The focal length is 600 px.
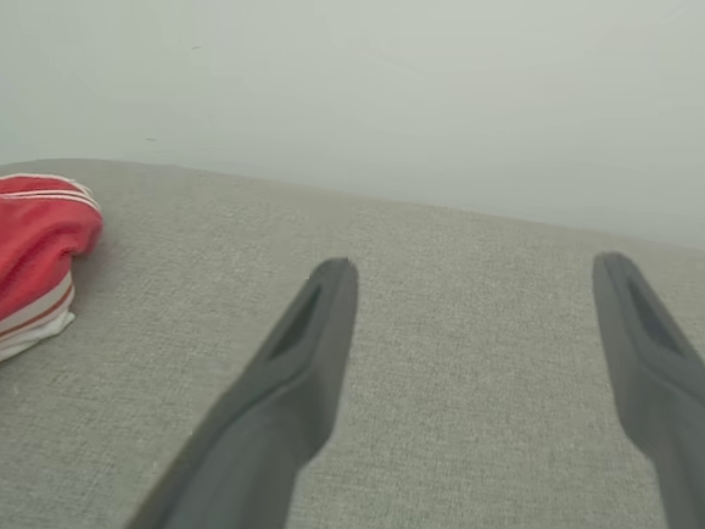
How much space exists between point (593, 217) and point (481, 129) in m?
0.17

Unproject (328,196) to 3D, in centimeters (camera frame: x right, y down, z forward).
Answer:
(-1.9, -5.5, 49.7)

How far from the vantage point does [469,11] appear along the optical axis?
0.57 m

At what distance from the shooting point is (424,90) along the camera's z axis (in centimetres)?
62.3

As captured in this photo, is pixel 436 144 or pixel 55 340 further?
pixel 436 144

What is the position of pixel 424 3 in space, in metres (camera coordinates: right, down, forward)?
(0.068, -0.261, 0.578)

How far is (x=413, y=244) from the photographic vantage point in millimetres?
429

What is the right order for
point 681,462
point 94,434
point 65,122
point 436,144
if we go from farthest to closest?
point 65,122 → point 436,144 → point 94,434 → point 681,462

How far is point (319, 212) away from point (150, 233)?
0.376ft

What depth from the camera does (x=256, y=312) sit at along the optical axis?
1.158ft

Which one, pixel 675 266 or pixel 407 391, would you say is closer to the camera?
pixel 407 391

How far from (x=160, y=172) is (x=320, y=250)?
7.41 inches

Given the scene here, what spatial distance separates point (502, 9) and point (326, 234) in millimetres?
309

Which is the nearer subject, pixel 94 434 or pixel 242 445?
pixel 242 445

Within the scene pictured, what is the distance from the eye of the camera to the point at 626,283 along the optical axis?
0.293ft

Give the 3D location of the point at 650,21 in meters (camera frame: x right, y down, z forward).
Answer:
(0.288, -0.241, 0.525)

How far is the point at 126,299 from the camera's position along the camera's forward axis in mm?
364

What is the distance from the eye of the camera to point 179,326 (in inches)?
13.50

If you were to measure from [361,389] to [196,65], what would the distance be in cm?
49.4

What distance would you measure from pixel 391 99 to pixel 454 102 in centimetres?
6.8

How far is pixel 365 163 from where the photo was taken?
683mm

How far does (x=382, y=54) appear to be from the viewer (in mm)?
616

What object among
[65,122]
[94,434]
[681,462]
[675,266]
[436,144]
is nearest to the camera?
[681,462]
